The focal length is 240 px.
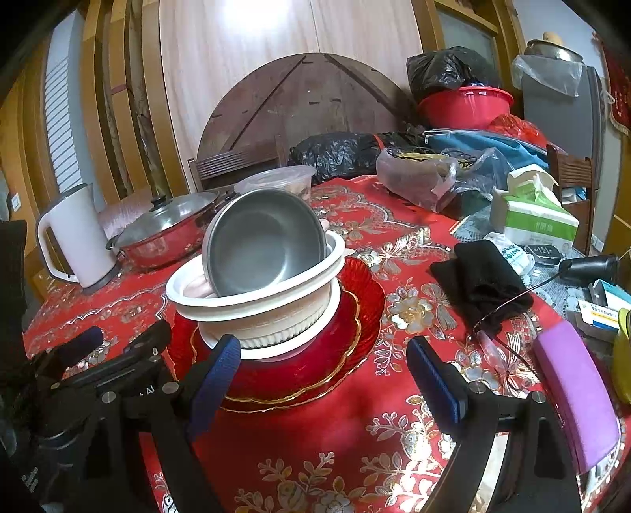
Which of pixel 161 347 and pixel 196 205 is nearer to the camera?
pixel 161 347

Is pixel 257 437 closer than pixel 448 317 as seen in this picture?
Yes

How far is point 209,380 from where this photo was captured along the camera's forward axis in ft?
0.253

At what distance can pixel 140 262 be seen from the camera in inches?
14.98

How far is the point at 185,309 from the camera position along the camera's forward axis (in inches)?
5.32

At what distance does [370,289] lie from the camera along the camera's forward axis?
215 millimetres

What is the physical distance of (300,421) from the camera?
6.29 inches

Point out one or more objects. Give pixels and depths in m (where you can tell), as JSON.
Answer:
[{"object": "tissue box", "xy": [532, 213]}, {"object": "purple case", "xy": [576, 399]}, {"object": "red gold-rimmed plate", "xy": [355, 316], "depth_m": 0.205}, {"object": "black cloth", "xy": [481, 280], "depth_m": 0.204}, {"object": "white plate", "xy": [316, 332], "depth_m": 0.171}]

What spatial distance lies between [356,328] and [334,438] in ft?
0.296

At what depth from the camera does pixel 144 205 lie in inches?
32.09

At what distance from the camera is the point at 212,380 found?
80 millimetres

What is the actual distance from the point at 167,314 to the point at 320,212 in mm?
345

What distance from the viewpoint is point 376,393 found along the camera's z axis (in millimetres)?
170

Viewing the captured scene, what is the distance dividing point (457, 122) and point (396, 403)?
39.71 inches

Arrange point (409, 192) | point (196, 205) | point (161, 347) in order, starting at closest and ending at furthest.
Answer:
1. point (161, 347)
2. point (409, 192)
3. point (196, 205)

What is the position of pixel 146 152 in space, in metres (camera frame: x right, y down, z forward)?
(-0.827, -0.563, 0.826)

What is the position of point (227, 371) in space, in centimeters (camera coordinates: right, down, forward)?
(-4.1, 4.4, 9.5)

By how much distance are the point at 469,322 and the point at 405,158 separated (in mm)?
346
